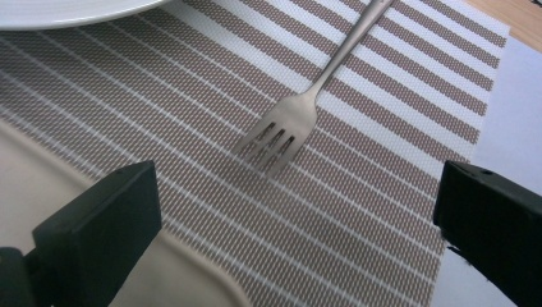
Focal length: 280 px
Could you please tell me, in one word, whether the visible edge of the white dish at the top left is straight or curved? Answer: Curved
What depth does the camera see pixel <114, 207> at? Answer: 6.5 cm
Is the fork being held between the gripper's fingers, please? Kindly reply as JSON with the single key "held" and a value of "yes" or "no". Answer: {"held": "no"}
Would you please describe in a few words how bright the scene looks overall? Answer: Fairly bright, with soft shadows
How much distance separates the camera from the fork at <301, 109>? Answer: 14.2 cm
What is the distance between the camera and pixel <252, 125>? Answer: 13.5 cm
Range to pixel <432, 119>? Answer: 16.0 cm
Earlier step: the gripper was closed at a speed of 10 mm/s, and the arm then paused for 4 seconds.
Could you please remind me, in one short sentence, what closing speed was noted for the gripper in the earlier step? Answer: The gripper's closing speed was 10 mm/s.
